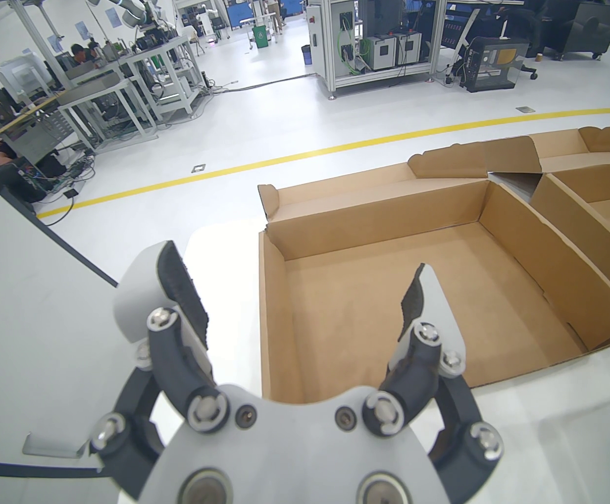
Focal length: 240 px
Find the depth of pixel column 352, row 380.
0.239 meters
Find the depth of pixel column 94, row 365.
0.440 meters
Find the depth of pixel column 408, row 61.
2.655 meters
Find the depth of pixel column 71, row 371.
0.399 meters
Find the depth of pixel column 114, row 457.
0.054 meters
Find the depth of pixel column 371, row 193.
0.400 meters
